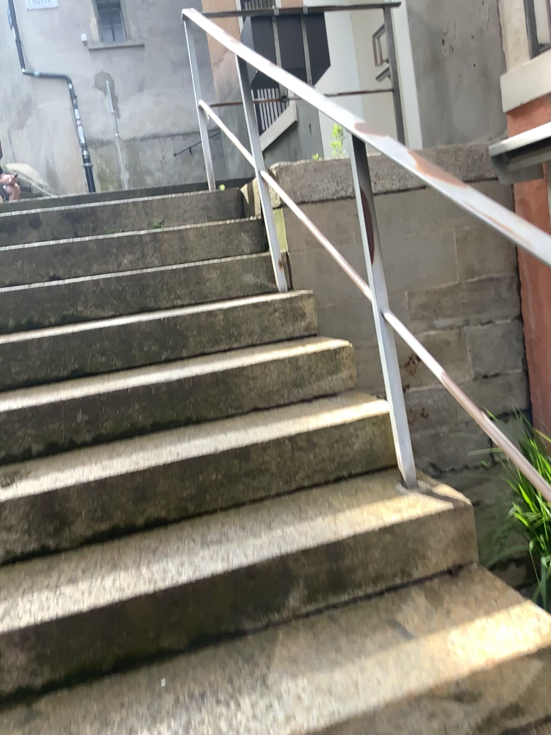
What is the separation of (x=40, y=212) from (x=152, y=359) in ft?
4.37

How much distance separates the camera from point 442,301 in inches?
109

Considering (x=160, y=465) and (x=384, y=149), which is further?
(x=160, y=465)

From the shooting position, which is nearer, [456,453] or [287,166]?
[287,166]

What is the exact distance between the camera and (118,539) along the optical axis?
1.53m

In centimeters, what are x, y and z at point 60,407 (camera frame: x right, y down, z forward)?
(-63, 14, 180)

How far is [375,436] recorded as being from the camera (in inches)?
69.2

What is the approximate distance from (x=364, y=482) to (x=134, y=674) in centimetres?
78

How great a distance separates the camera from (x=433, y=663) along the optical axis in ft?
3.88

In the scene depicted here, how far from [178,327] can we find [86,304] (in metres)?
0.40

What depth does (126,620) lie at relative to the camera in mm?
1284

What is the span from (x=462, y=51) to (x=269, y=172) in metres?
1.20

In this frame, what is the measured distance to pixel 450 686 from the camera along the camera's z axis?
45.0 inches

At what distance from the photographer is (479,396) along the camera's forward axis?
2.93 meters

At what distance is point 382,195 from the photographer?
2.66 m

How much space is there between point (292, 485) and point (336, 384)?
471 mm

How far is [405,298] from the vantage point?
8.95 ft

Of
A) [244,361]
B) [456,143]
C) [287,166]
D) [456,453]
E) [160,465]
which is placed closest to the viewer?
[160,465]

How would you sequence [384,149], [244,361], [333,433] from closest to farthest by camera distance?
[384,149]
[333,433]
[244,361]

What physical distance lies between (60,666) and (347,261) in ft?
6.15

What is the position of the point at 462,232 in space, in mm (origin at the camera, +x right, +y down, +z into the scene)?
(848, -572, 2752)

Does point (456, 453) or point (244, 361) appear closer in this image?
point (244, 361)

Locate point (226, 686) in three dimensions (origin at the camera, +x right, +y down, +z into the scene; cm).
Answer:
(-9, 64, 120)
